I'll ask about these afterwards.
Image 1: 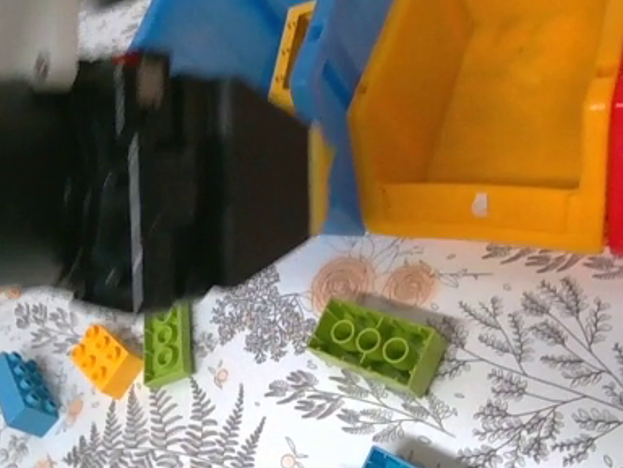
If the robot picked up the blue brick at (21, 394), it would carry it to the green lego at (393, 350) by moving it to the right in the frame.
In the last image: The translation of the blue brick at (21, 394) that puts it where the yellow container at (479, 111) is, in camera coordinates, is 0.295 metres to the right, 0.180 metres up and 0.066 metres back.
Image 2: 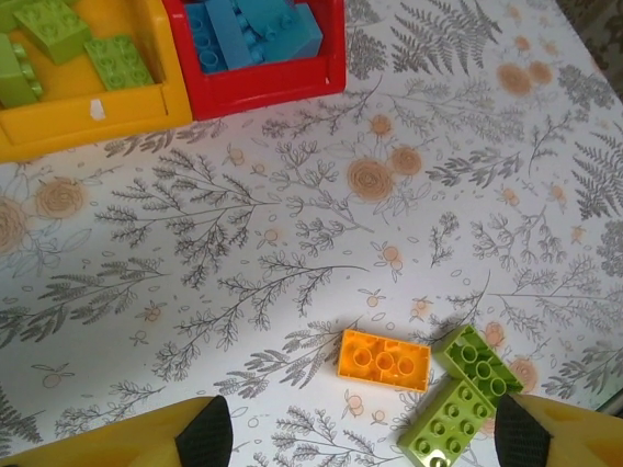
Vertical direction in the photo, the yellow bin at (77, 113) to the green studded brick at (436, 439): down.
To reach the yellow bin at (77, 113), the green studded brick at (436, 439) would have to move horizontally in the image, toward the left.
